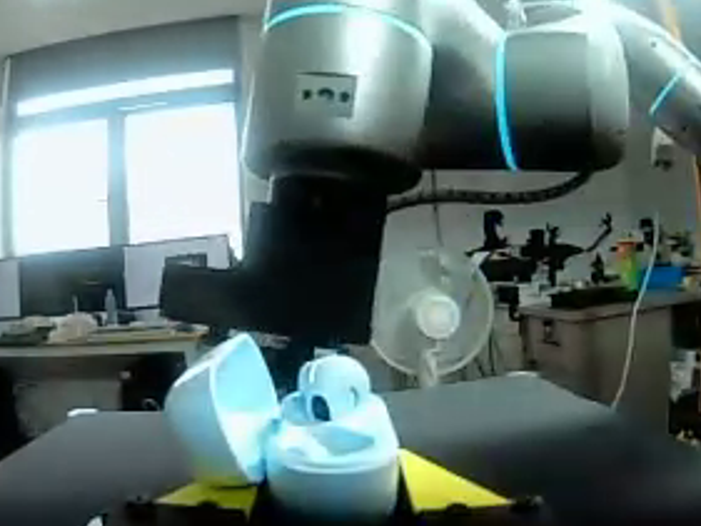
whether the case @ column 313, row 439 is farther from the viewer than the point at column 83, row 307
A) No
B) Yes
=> A
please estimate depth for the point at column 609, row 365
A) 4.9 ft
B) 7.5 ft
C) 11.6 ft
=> A
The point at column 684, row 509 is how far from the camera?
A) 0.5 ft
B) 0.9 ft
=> B
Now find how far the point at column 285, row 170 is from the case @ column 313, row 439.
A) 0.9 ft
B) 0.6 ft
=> B
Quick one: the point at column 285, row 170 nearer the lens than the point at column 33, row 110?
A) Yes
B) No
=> A
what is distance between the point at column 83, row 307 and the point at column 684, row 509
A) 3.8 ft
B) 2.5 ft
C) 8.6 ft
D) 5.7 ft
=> C
